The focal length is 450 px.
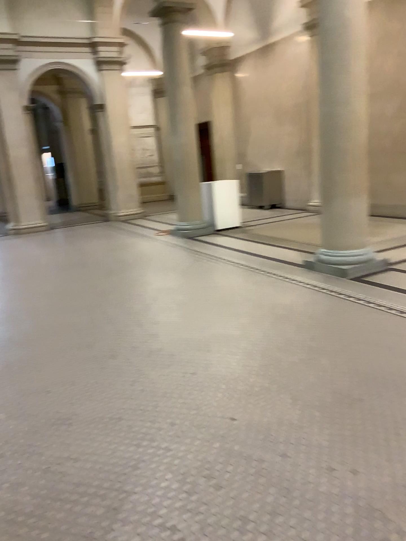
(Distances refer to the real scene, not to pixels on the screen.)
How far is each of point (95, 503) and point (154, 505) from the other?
0.90 feet

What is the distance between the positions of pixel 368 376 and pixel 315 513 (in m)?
1.29

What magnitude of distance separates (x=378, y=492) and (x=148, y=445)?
1151 millimetres

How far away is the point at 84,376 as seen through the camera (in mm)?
3277

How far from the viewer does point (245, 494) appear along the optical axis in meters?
2.01

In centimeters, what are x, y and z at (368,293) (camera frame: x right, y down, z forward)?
(169, 30, 458)

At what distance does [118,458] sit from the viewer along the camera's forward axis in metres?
2.33

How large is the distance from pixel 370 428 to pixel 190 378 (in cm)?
122

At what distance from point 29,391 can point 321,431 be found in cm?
198

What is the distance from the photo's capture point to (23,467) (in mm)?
2326

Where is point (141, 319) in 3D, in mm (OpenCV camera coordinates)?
(-590, 533, 4395)

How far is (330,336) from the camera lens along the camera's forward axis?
3.63 meters

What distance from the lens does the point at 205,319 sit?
427cm

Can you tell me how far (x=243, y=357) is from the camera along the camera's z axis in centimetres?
339

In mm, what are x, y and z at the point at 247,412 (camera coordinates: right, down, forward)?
(269, 875, 2666)

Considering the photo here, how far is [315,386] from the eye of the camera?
2883 mm

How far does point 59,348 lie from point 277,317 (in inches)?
76.7

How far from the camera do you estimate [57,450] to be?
2.44m
